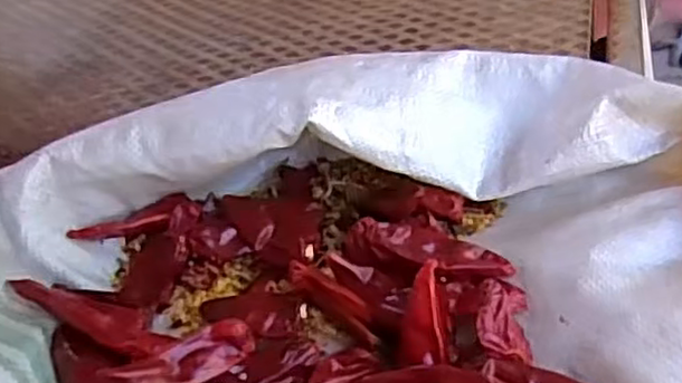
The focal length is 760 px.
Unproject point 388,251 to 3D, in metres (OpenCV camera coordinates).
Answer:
(0.031, 0.039, 0.497)

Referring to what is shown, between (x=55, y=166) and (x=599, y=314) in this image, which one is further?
(x=55, y=166)

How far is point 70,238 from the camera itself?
1.879 ft

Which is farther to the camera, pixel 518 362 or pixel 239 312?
pixel 239 312

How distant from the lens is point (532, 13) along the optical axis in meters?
0.820

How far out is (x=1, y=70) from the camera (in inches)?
37.54

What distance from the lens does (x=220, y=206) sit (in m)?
0.594

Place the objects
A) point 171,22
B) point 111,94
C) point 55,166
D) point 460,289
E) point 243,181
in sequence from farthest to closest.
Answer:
point 171,22, point 111,94, point 243,181, point 55,166, point 460,289

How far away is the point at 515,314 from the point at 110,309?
0.264 m

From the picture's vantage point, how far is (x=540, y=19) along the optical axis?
2.648 feet

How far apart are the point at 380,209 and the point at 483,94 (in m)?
0.116

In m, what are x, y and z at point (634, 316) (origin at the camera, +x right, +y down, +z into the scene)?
(0.170, 0.073, 0.437)

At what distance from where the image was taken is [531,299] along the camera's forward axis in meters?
0.480

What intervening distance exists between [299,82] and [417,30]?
0.325 meters

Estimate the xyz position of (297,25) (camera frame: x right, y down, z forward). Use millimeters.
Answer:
(-50, -196, 896)

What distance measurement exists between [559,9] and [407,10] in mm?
175

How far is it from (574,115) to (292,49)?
419 millimetres

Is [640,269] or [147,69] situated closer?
[640,269]

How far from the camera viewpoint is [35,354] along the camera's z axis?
497mm

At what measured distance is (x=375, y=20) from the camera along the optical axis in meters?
0.873

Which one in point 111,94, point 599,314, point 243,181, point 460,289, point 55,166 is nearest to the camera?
point 599,314

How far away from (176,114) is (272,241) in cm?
11.3

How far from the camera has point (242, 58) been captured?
0.856m
